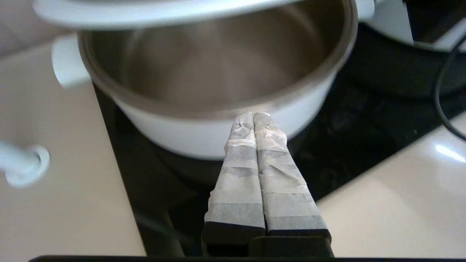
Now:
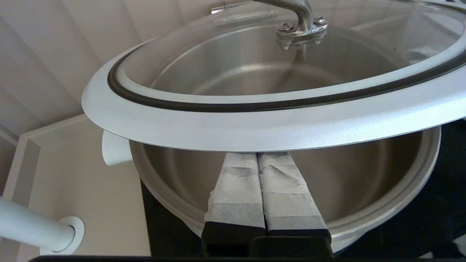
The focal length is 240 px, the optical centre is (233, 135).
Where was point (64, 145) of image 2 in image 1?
[12, 84]
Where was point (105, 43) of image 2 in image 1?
out of view
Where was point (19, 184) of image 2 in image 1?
out of view
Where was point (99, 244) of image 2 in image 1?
[67, 164]
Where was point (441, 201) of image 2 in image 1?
[365, 103]
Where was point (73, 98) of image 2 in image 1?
[13, 36]
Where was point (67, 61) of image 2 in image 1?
out of view
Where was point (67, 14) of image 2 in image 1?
out of view
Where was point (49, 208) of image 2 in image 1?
[8, 141]
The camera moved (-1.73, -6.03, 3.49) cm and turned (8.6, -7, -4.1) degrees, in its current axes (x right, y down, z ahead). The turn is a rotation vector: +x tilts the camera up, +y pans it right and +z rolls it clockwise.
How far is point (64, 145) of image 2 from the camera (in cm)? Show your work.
In image 1: (12, 84)
Lens distortion: small
Without the rotation = (12, 84) rotated by (-8.6, 7, 4.1) degrees = (67, 111)
Disparity in y = 111 - 145 = -34 px
Pixels from centre = 111 - 135 = -24 px
Depth = (focal length × move down - pixels from centre × move ahead) / disparity = (240 × (-6.03) - (-24) × 3.49) / (-34) = (-1447.2 - (-83.76)) / (-34) = -1363.44 / (-34) = 40.1 cm
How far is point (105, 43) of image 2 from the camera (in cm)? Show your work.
In image 1: out of view, so can't triangulate
Estimated depth ≈ 39.7 cm
